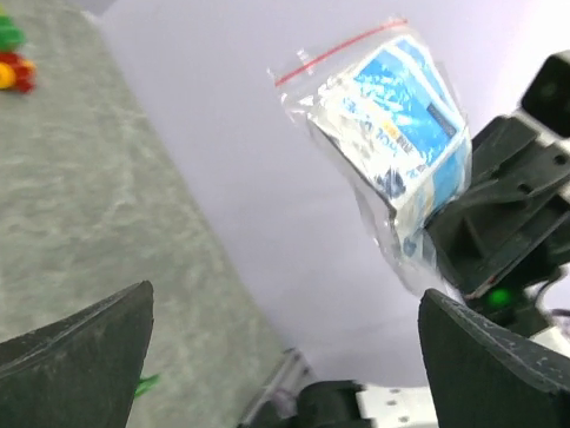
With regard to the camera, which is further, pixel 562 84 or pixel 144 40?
pixel 144 40

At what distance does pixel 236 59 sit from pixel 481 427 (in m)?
0.797

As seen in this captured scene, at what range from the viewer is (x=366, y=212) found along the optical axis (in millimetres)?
184

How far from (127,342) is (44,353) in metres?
0.039

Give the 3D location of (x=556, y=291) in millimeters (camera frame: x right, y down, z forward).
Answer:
(440, 126, 720)

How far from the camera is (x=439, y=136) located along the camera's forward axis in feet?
0.583

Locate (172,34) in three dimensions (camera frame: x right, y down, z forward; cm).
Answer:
(-19.9, -31.8, 84.4)

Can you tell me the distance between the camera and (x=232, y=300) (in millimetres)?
733

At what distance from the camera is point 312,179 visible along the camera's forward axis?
2.610ft

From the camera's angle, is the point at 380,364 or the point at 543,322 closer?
the point at 543,322

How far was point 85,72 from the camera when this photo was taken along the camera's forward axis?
2.364 ft

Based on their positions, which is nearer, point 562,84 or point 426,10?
point 562,84

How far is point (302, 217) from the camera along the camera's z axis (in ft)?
2.641

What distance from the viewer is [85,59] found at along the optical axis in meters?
0.743

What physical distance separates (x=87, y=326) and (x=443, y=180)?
0.145 metres

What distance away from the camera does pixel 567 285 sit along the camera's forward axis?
0.716 m

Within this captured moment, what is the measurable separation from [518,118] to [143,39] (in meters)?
0.751

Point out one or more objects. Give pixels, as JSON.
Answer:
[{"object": "clear zip bag", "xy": [392, 103]}]
